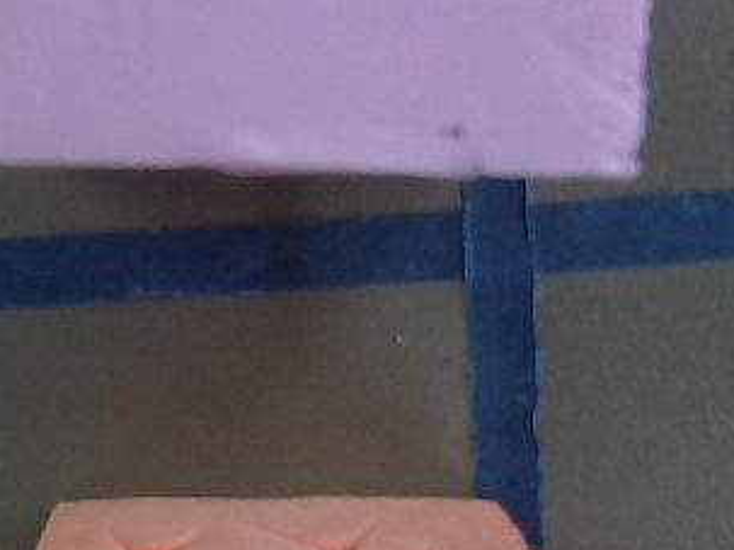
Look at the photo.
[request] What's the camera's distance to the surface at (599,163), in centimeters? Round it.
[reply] 10
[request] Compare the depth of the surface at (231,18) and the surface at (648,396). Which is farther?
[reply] surface at (648,396)
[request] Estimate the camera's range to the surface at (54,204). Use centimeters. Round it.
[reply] 15
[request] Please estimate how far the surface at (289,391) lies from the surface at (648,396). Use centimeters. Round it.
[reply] 5
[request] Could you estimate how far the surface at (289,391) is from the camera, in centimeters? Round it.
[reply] 16
